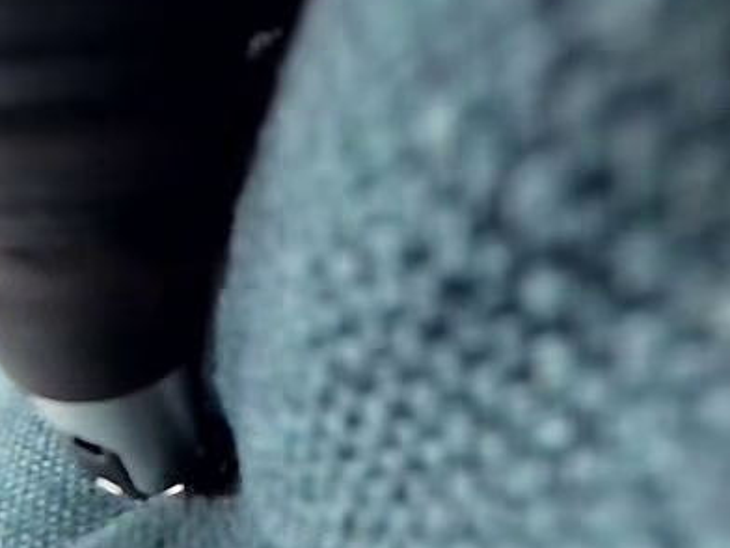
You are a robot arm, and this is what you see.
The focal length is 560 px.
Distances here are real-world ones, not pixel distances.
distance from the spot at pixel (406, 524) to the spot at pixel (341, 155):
44 mm.
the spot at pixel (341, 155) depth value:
68 mm.
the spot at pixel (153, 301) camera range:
80 mm.
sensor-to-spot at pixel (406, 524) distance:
62 mm.
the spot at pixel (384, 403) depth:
64 mm.
